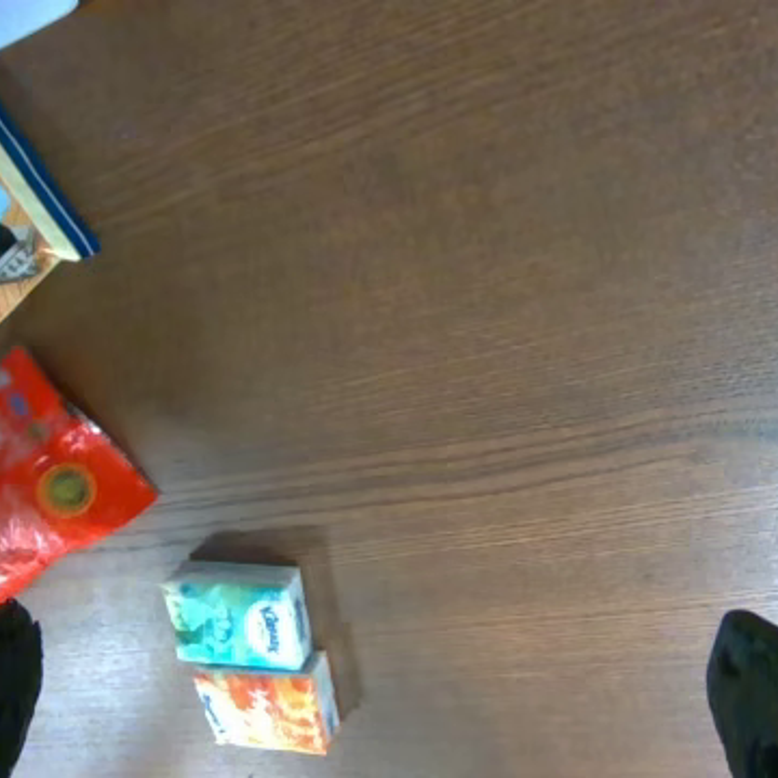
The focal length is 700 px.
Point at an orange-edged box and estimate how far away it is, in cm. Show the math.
Position in the image: (271, 709)
Endpoints: (209, 718), (333, 700)
Size in pixels = √((333 - 209)² + (718 - 700)²) = 125 px
Physical size ≈ 7.3 cm
Depth = focal length · physical size / size in pixels = 700 · 7.3 / 125 = 40.9 cm
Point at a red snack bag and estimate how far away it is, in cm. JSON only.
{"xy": [24, 485], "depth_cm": 38.5}
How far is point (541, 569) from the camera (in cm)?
34.5
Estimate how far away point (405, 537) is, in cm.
36.1
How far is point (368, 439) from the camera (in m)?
0.352
